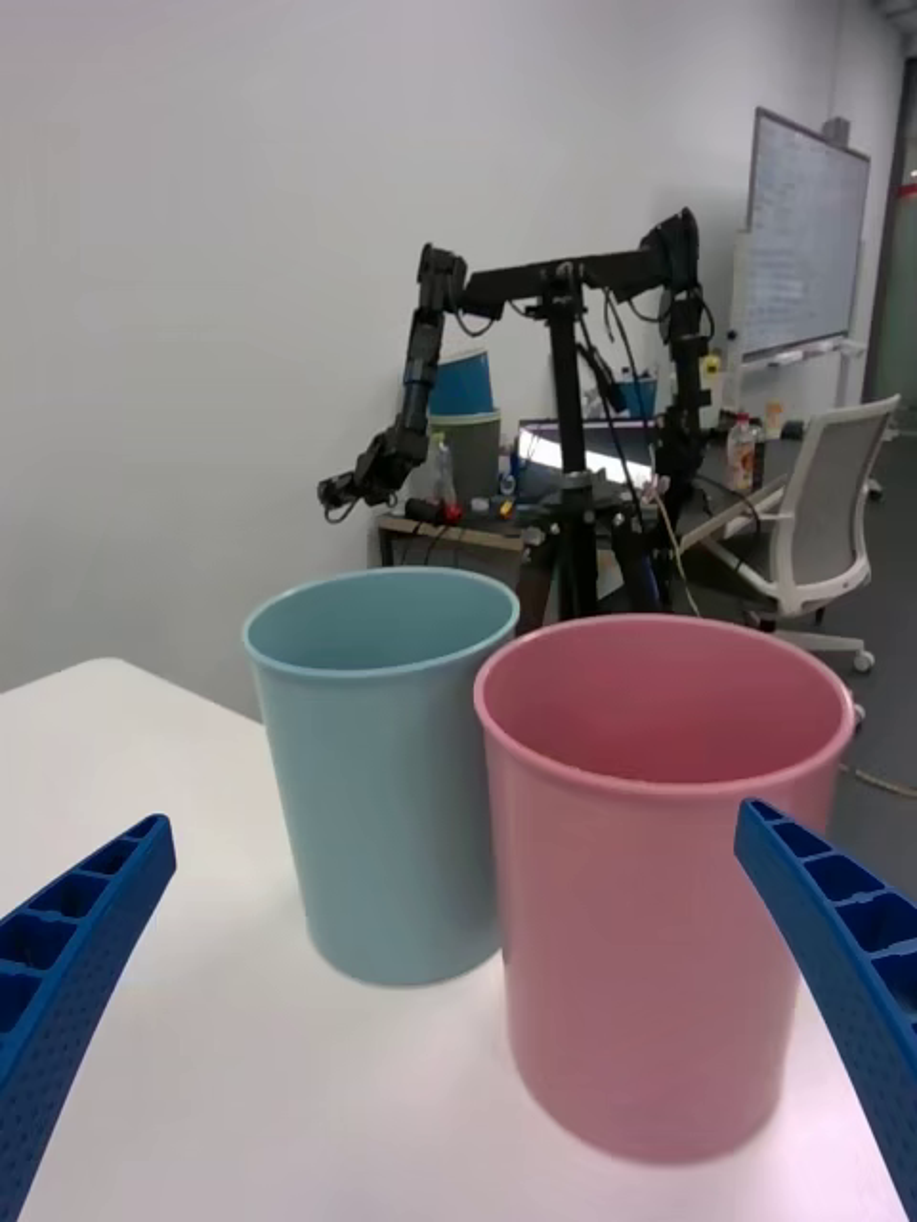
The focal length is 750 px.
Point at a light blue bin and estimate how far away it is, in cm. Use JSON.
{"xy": [392, 795], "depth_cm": 40.5}
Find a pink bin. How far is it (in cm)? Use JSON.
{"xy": [661, 879], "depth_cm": 28.4}
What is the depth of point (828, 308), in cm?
393.6
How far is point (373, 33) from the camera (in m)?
1.725
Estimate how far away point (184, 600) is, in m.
1.626
